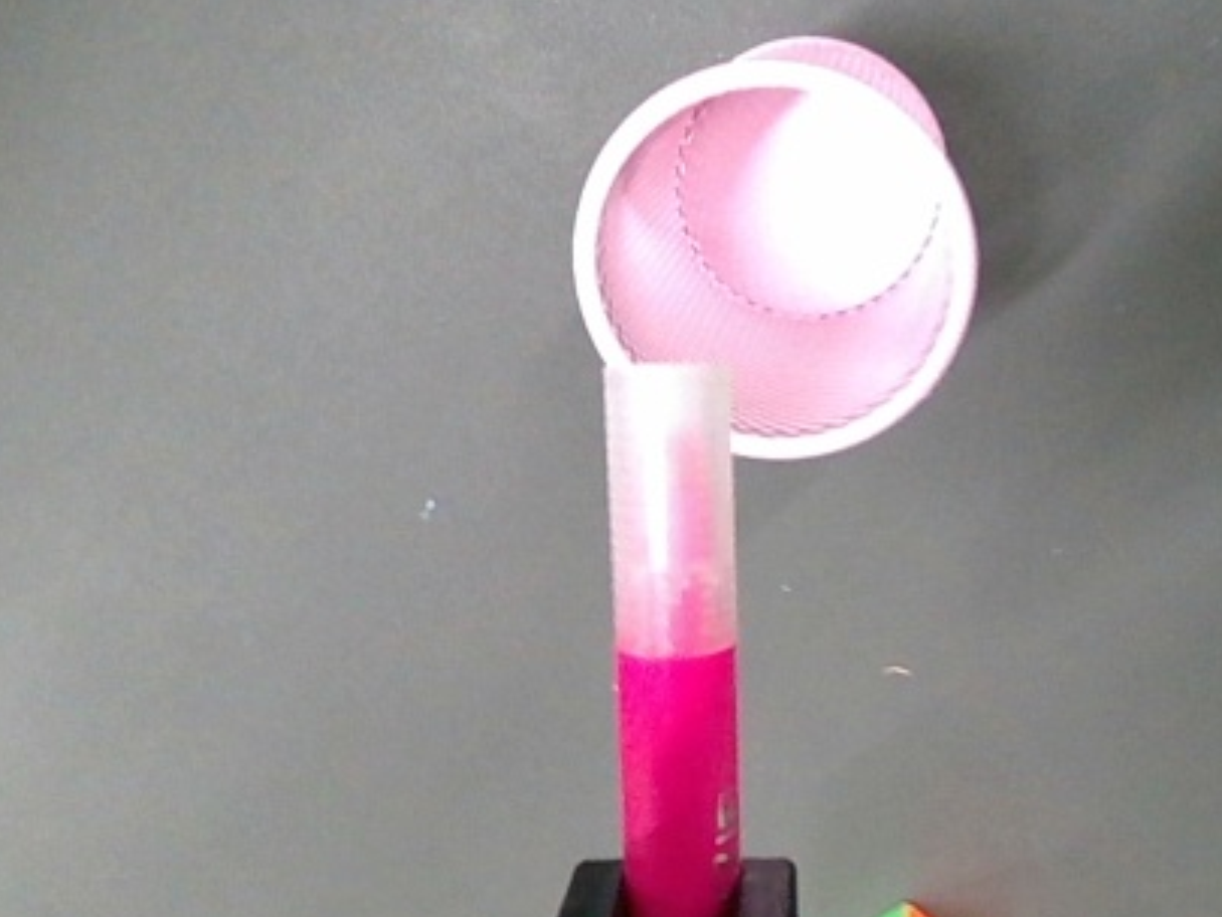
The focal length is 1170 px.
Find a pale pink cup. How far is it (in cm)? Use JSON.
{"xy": [773, 215], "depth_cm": 34.5}
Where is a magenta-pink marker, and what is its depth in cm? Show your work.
Location: (668, 411)
Edge pixels: (621, 808), (736, 804)
Size in pixels = √((736 - 621)² + (808 - 804)²) = 115 px
True size ≈ 1.4 cm
Depth = focal length × true size / size in pixels = 1170 × 1.4 / 115 = 14.2 cm
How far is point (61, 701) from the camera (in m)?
0.476
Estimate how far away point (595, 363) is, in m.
0.379
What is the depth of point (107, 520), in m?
0.430
